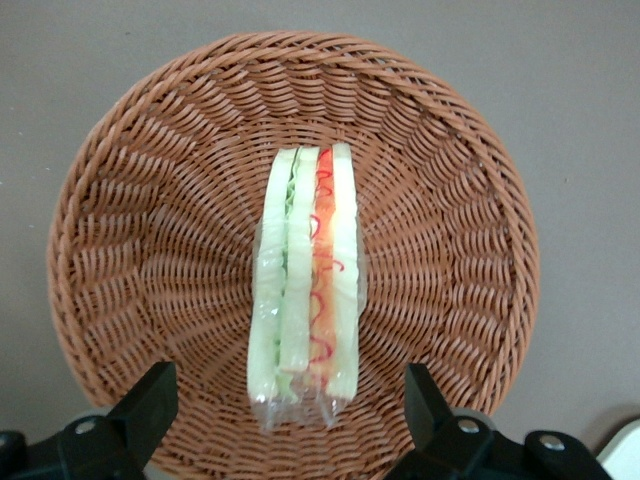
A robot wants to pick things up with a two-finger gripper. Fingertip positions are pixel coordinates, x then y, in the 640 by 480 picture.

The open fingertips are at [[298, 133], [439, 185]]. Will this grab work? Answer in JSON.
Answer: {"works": false, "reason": "slips"}

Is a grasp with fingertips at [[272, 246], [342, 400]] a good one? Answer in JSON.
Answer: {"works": false, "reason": "slips"}

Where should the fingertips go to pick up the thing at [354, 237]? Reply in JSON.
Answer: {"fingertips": [[229, 300], [383, 319]]}

